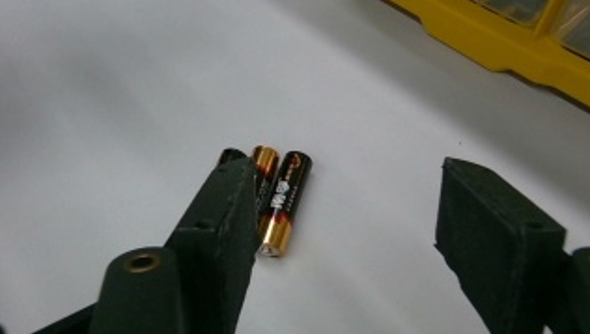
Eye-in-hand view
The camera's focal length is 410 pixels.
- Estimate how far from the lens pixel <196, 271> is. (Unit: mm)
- 71mm
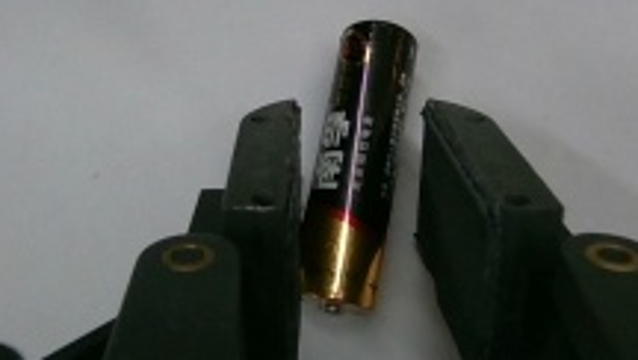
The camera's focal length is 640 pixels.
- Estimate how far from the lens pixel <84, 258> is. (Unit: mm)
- 117mm
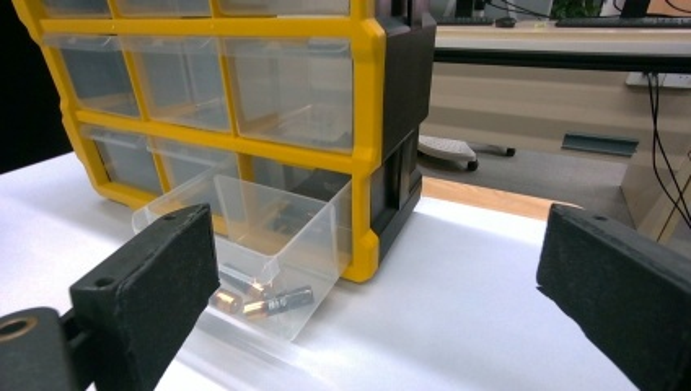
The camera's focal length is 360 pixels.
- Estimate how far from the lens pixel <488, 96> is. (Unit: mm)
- 1331mm
